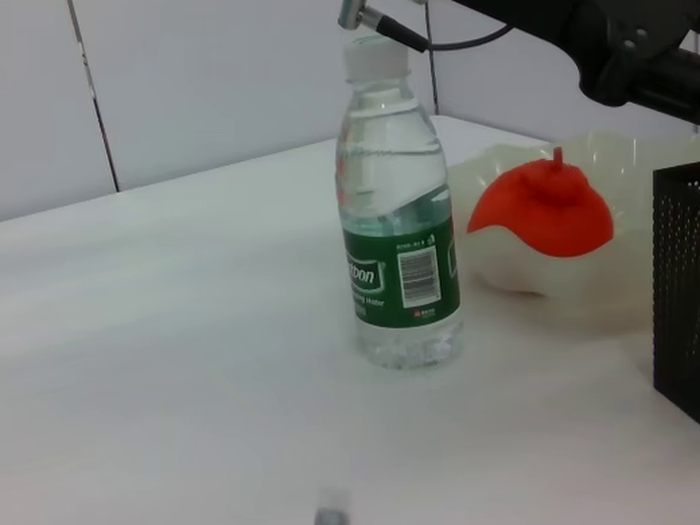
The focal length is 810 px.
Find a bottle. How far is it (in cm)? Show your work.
Location: (393, 174)
Edge pixels: (374, 36), (414, 368)
Apparent size = √((414 - 374)² + (368 - 36)²) = 334 px
Physical size ≈ 17.6 cm
Distance = focal length · physical size / apparent size = 810 · 17.6 / 334 = 42.7 cm
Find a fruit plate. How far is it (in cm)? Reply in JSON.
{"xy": [611, 275], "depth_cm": 46.0}
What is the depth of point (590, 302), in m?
0.48
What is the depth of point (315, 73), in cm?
96.0
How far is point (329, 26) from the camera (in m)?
0.95
